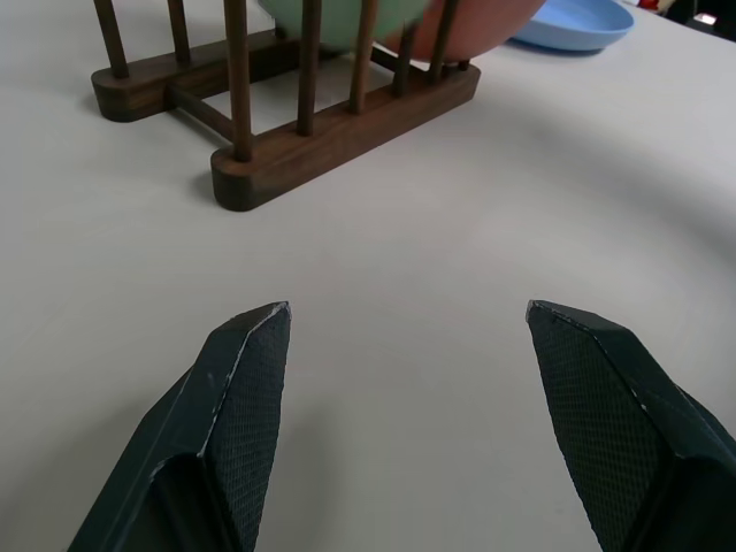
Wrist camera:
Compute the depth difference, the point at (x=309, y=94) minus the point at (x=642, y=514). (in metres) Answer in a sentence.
The point at (x=309, y=94) is 0.151 metres farther back.

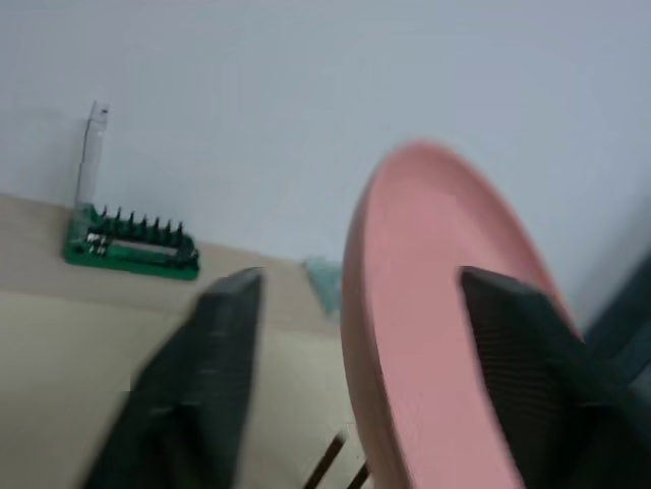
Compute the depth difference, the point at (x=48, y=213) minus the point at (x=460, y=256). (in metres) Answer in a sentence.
The point at (x=48, y=213) is 0.296 metres farther back.

